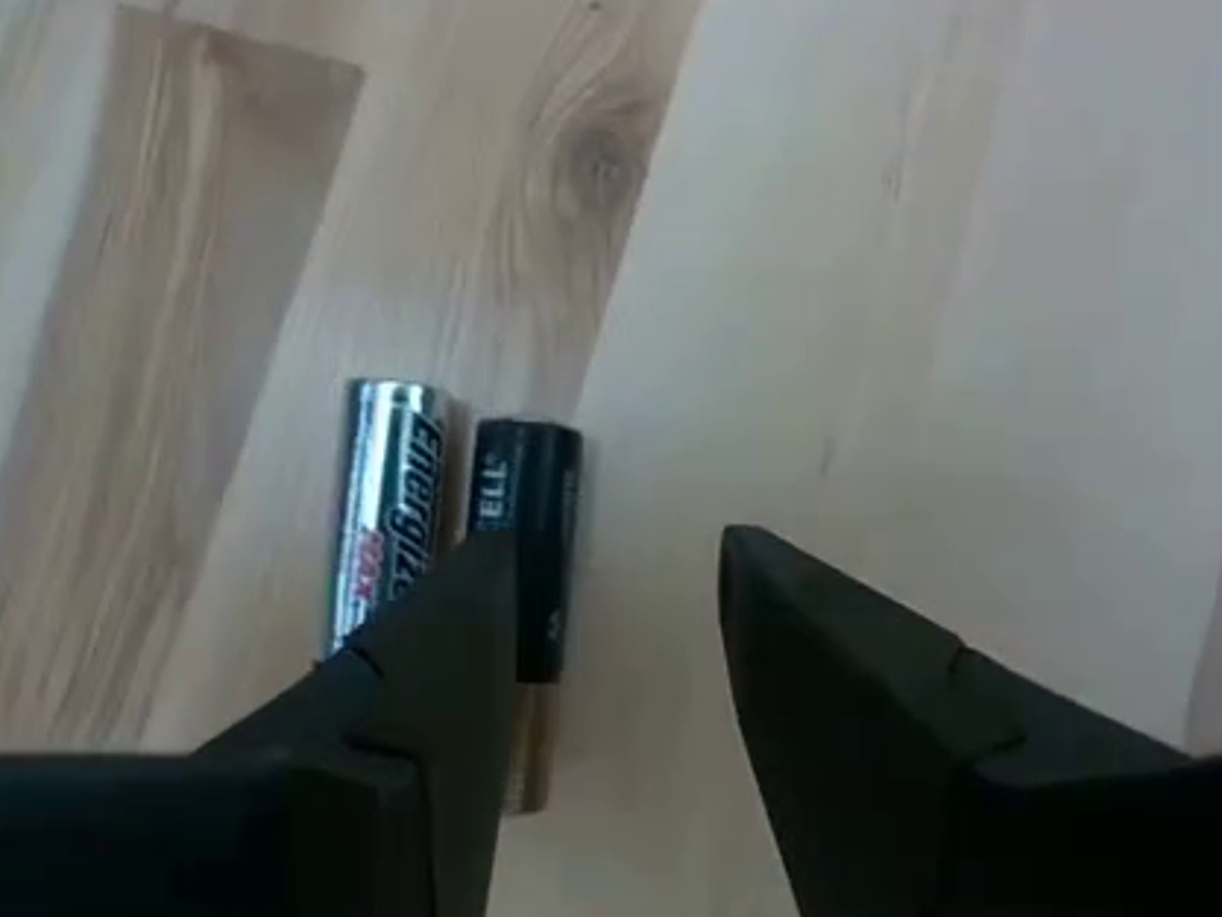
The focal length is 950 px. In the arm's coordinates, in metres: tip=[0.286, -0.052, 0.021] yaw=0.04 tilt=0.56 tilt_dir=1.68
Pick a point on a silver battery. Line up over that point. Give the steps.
Silver battery: pixel (388, 508)
Spot straight below the gripper: (605, 582)
Gap right in the picture ≈ -0.028 m
Gap up in the picture ≈ 0.010 m
Picture right, in the arm's axes = (cos(yaw), sin(yaw)) = (cos(0.04), sin(0.04)) = (0.999, 0.040)
Picture up, in the arm's axes = (-sin(yaw), cos(yaw)) = (-0.040, 0.999)
Move = gap right · picture right + gap up · picture up = -0.028 · (0.999, 0.040) + 0.010 · (-0.040, 0.999) = (-0.028, 0.009) m
New position = tip + move = (0.286, -0.052) + (-0.028, 0.009) = (0.258, -0.043) m
Distance to move = √((-0.028)² + 0.009²) = 0.029 m
Lined up already (within 0.02 m)? 0.029 ≥ 0.02, so no
